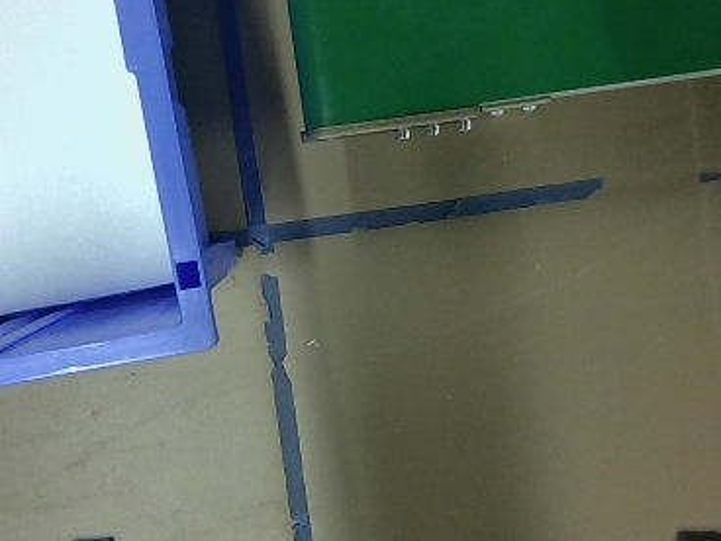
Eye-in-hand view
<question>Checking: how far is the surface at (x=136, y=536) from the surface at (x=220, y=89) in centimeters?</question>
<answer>about 24.6 centimeters</answer>
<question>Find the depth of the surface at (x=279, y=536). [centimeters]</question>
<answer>about 49.8 centimeters</answer>
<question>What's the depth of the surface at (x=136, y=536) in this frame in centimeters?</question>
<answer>about 49.6 centimeters</answer>
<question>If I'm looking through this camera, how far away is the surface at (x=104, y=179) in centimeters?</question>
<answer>about 43.5 centimeters</answer>
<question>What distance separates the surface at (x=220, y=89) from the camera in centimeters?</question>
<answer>about 47.6 centimeters</answer>
